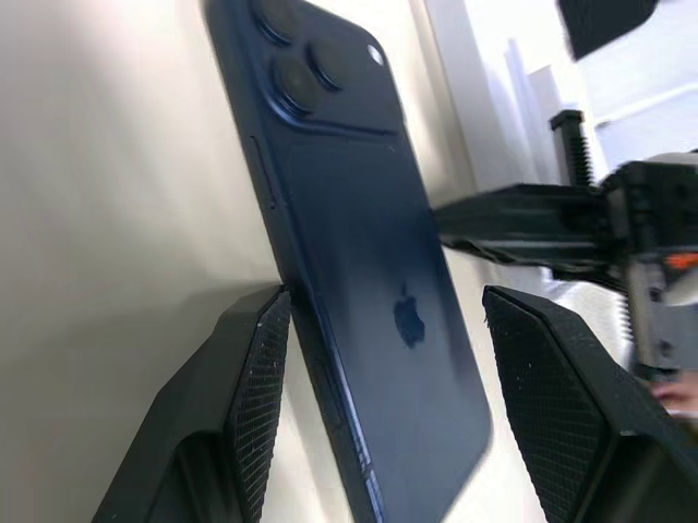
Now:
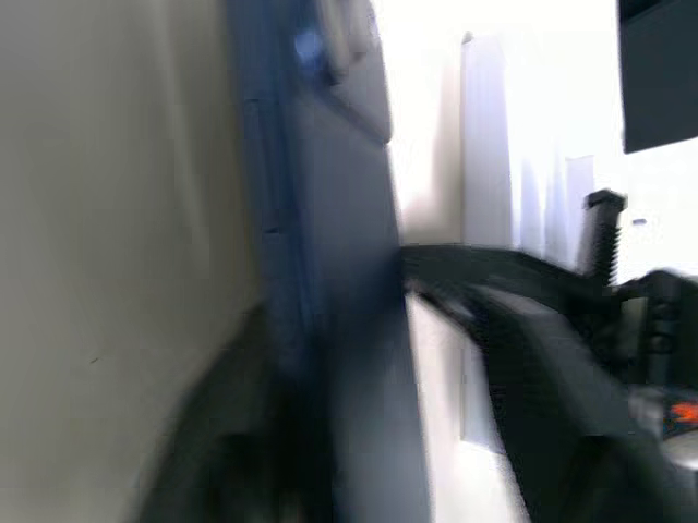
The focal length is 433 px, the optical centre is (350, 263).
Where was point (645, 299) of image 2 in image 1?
[622, 188]
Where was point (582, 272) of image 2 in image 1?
[570, 183]
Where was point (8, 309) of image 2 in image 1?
[220, 292]
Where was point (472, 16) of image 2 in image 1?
out of view
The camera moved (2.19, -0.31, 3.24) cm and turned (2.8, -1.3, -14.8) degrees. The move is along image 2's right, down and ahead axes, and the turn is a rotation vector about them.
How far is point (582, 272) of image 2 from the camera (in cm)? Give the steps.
Same point in image 1: (570, 183)
Lens distortion: small
Without the rotation = (570, 183) rotated by (-2.8, 1.3, 14.8) degrees = (592, 264)
Shift in x = 592 - 582 = 10 px
Pixels from centre = 592 - 350 = 242 px
Depth = (focal length · move right - pixels from centre · move ahead) / shift = (433 · 2.19 - 242 · 3.24) / 10 = (948.27 - 784.08) / 10 = 164.19 / 10 = 16.4 cm
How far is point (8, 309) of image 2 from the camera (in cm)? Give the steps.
Same point in image 1: (220, 292)
Lens distortion: too large to triangulate
Estimated depth ≈ 6.1 cm
